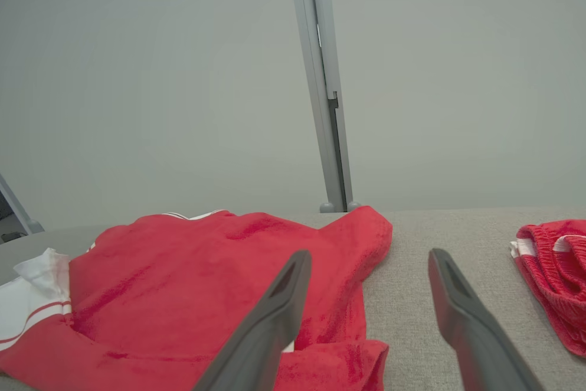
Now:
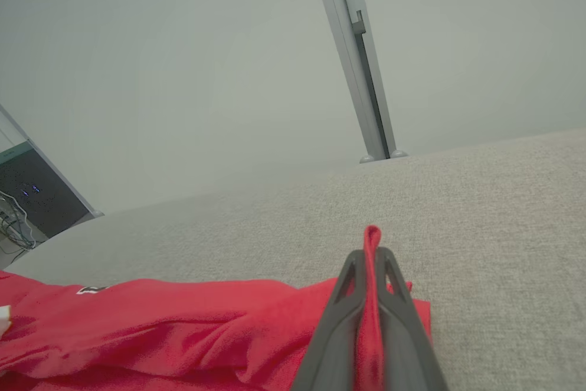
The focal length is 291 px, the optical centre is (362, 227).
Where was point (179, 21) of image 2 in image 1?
[174, 66]
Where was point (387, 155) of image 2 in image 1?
[344, 204]
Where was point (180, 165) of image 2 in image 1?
[142, 187]
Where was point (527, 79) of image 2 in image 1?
[457, 163]
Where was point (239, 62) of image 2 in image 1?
[224, 109]
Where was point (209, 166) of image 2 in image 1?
[172, 192]
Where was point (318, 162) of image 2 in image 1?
[282, 203]
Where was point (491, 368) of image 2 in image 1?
[409, 348]
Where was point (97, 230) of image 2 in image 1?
[68, 243]
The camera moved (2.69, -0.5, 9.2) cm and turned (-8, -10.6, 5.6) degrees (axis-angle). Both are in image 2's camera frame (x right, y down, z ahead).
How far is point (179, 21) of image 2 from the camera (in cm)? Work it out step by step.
Same point in image 1: (174, 66)
Lens distortion: small
With the camera's turn undone = (174, 66) rotated by (8, 10.6, -5.6) degrees = (215, 46)
Shift in x = 215 - 179 = 36 px
Pixels from centre = 215 - 362 = -147 px
Depth = (focal length · move right - pixels from centre · move ahead) / shift = (291 · 2.69 - (-147) · 9.2) / 36 = (782.79 - (-1352.4)) / 36 = 2135.19 / 36 = 59.3 cm
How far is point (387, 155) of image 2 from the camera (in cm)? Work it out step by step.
Same point in image 1: (344, 204)
Lens distortion: small
With the camera's turn undone = (344, 204) rotated by (8, 10.6, -5.6) degrees = (394, 161)
Shift in x = 394 - 387 = 7 px, too small to triangulate
Depth by eye ≈ 69.1 cm
